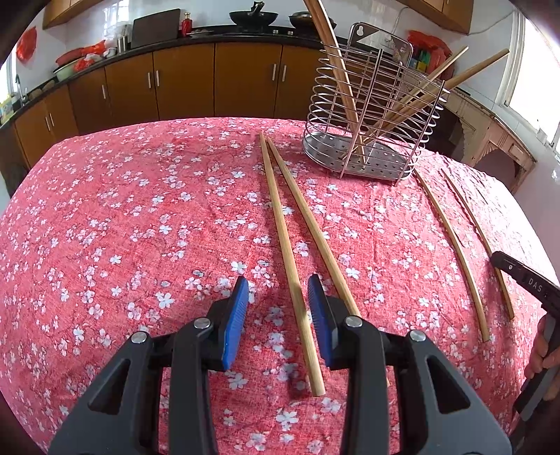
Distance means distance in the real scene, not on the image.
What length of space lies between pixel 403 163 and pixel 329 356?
0.852 feet

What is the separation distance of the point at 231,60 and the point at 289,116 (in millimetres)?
517

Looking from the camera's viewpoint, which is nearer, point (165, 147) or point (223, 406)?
point (223, 406)

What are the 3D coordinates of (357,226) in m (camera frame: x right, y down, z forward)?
(0.066, -0.001, 0.174)

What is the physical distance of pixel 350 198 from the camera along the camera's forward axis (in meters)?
0.195

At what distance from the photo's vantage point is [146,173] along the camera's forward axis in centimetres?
18.7

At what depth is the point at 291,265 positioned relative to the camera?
13.7 centimetres

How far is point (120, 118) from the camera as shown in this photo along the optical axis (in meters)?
1.023

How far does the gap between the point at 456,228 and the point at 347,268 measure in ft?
0.571

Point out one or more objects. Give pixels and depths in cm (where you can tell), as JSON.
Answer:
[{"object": "wire utensil holder", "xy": [371, 116]}, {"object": "red floral cloth", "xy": [140, 210], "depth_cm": 15.6}]

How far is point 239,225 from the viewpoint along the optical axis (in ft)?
0.520

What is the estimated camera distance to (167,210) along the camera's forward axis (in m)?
0.160

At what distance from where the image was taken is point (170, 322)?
0.106 meters

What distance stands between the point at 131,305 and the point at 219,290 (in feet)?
0.202

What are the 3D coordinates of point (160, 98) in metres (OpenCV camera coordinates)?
(-0.728, -0.792, 1.004)

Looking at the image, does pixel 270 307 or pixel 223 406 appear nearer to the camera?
pixel 223 406

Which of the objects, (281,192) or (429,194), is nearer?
(281,192)

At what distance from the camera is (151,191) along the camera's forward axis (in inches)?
6.76
